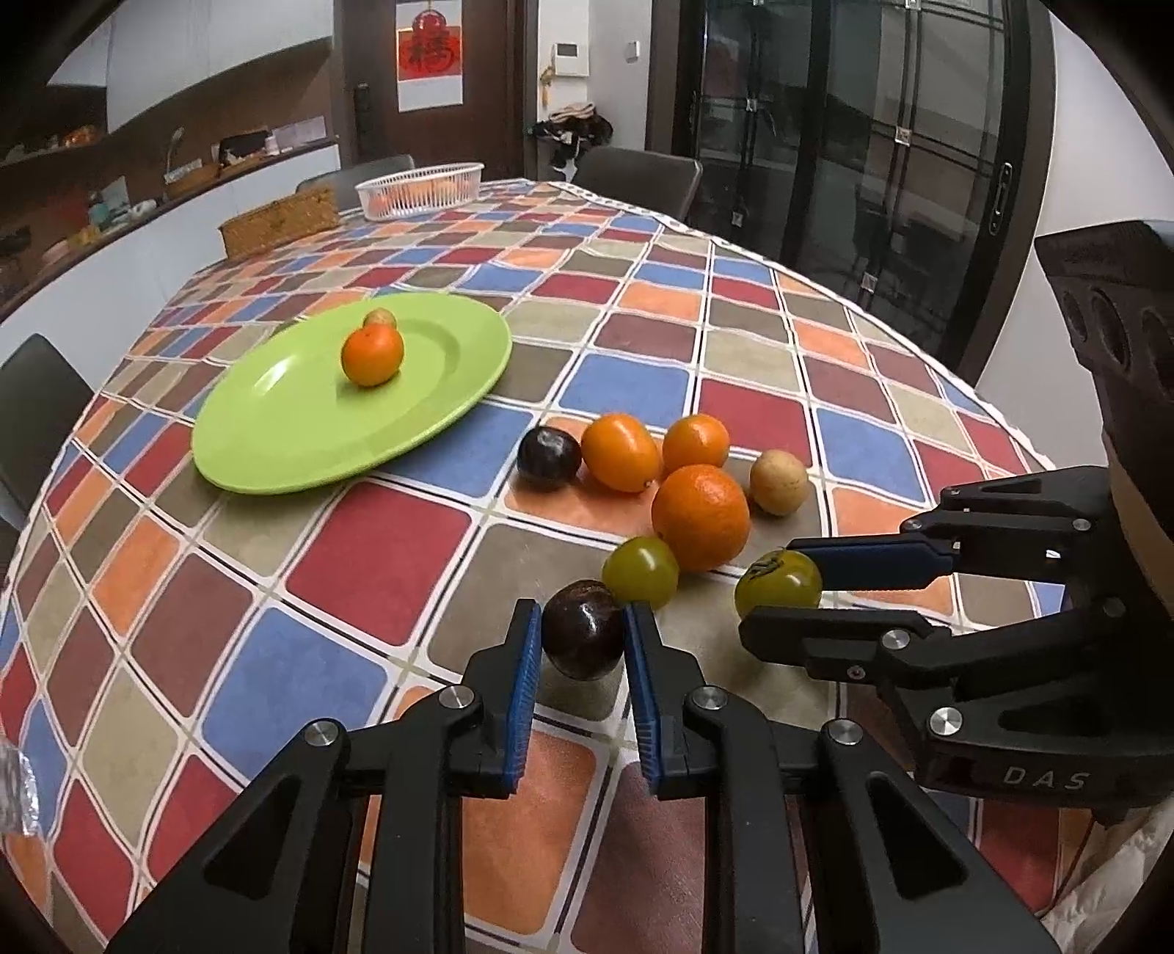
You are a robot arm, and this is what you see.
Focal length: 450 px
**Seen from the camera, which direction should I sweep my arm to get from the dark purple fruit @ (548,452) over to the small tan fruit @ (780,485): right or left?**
right

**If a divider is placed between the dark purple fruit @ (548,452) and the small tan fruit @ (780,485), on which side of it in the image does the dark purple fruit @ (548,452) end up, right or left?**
left

